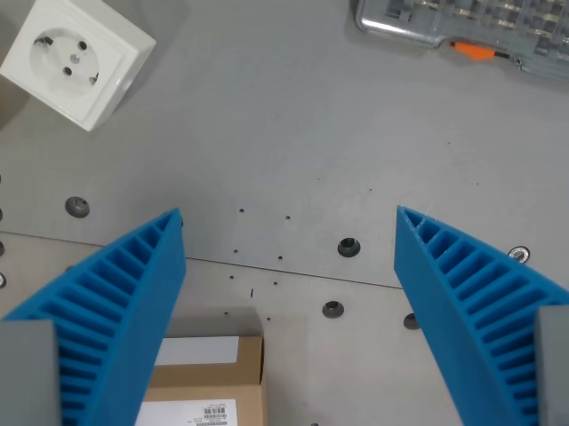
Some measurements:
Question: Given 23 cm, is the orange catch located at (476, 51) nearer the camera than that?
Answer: no

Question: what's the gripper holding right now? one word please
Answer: nothing

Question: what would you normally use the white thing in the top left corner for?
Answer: plugging in electrical devices

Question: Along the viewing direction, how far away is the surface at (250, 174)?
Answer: 39.9 cm

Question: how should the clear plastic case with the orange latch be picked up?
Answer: make sure the latch is shut and keep the case level so nothing inside spills or shifts.

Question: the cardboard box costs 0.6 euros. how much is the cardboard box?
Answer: 0.6 euros

